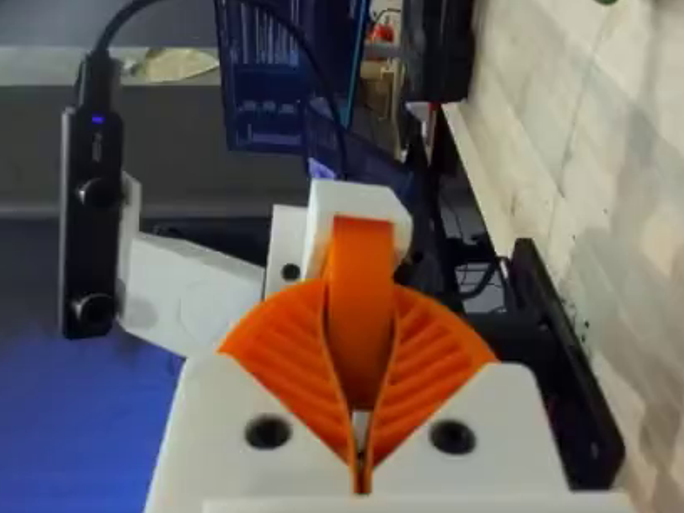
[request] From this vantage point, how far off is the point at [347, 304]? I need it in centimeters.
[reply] I'd say 16.0 centimeters.
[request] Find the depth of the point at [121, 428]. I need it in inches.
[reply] Roughly 86.1 inches from the viewpoint.
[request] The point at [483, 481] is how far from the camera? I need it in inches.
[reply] I'd say 4.5 inches.
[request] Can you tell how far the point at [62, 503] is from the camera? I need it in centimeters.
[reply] Depth: 196.5 centimeters.
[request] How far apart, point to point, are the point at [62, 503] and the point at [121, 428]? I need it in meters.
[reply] 0.308 meters
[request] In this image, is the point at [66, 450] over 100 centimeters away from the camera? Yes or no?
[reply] Yes
